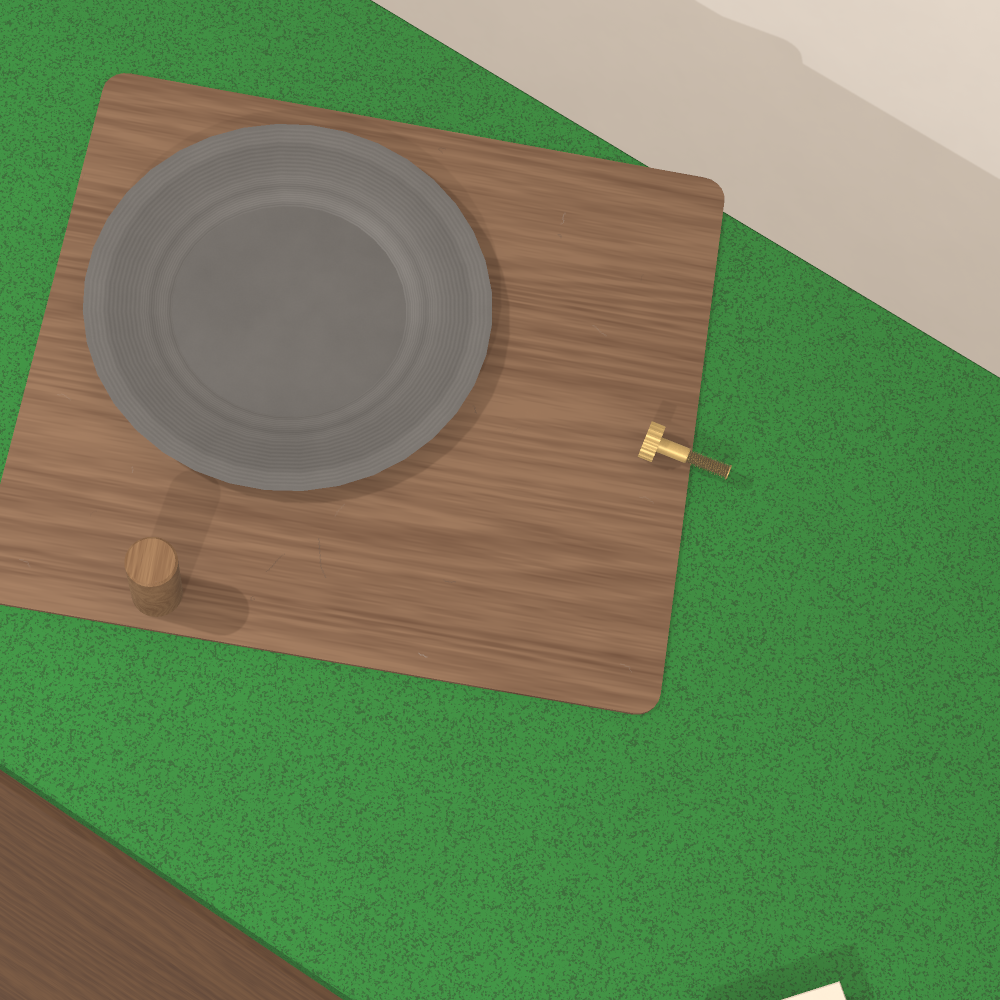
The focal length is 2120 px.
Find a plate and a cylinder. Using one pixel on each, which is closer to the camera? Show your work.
Plate: at (287, 307), depth ~ 134.2 cm
Cylinder: at (153, 576), depth ~ 121.4 cm
Compare the depths: 121.4 < 134.2
Closer: cylinder
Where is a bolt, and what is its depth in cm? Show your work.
Location: (677, 452)
Edge pixels: (645, 439), (728, 472)
Apparent size = sqrt((728 - 645)**2 + (472 - 439)**2) = 89 px
Physical size ~ 5.6 cm
Distance from the camera = focal length * physical size / apparent size = 2120 * 5.6 / 89 = 133.4 cm
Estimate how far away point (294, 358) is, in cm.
133.0
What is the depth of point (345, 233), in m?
1.365
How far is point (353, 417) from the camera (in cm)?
131.5
